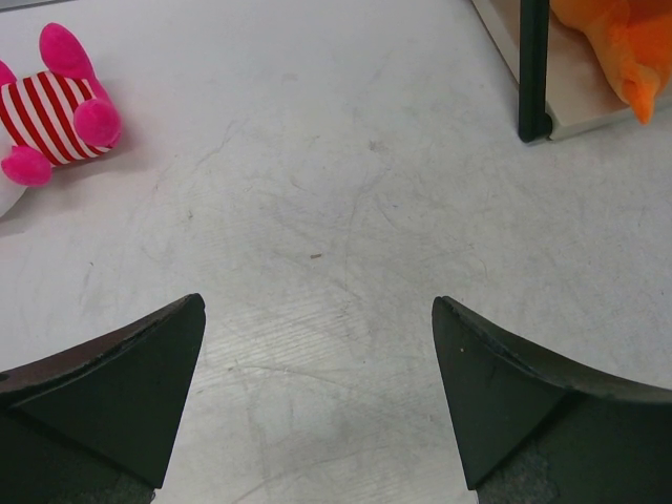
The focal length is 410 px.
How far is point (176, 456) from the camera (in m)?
0.326
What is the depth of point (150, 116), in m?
0.412
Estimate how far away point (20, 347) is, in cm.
34.3
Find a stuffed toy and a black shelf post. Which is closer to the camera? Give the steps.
Stuffed toy: pixel (59, 118), depth ≈ 33.8 cm
Black shelf post: pixel (536, 123), depth ≈ 40.4 cm
Depths: 33.8 < 40.4
Closer: stuffed toy
